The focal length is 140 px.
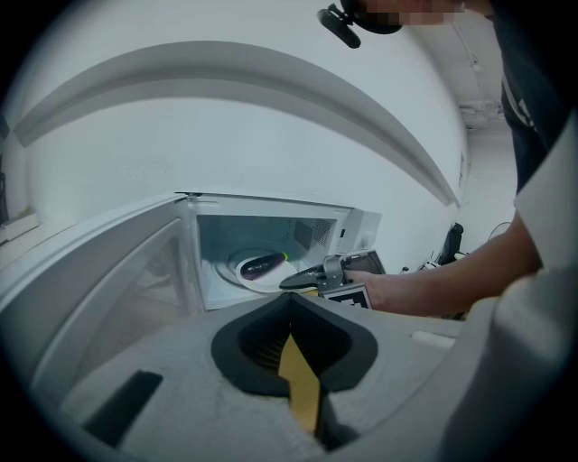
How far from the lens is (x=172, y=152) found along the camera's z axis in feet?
1.278

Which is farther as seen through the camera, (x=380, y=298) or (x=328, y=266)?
(x=328, y=266)

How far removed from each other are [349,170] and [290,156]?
1.116ft

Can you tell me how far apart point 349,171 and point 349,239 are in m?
0.502

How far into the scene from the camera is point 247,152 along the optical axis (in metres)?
0.489

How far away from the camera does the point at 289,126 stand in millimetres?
505

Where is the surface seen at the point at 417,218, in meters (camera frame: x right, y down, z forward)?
(1.286, -0.105, 1.084)

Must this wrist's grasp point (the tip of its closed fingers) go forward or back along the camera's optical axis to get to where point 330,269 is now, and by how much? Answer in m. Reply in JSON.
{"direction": "forward", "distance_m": 0.095}

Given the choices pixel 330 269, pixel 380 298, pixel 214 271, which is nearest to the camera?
pixel 380 298

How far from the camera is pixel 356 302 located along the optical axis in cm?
14.0

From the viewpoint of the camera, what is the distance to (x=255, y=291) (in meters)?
0.287

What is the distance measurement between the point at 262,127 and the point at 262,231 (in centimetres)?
42.4

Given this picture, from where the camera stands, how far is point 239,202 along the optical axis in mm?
199

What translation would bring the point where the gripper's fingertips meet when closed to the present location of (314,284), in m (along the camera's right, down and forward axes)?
(0.035, 0.045, 0.120)

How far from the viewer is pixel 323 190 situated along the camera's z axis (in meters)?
0.651

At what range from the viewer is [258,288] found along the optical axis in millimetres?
287

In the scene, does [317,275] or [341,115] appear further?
[341,115]

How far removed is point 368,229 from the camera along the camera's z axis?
1.041ft

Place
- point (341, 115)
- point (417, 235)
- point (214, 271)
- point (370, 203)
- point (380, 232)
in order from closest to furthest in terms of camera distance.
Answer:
1. point (214, 271)
2. point (341, 115)
3. point (370, 203)
4. point (380, 232)
5. point (417, 235)

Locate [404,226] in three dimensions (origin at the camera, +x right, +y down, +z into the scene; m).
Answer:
(1.012, -0.028, 1.010)

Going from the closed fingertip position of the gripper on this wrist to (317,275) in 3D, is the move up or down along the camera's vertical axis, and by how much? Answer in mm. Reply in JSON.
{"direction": "down", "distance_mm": 30}

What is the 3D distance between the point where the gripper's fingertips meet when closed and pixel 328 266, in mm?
112

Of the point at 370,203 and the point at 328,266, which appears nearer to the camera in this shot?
the point at 328,266

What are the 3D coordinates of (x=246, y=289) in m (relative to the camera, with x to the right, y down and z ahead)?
(-0.101, 0.138, 0.288)

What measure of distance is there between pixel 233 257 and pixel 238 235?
94 mm

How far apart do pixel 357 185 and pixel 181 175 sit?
85.4cm

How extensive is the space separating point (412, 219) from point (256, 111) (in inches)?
58.16
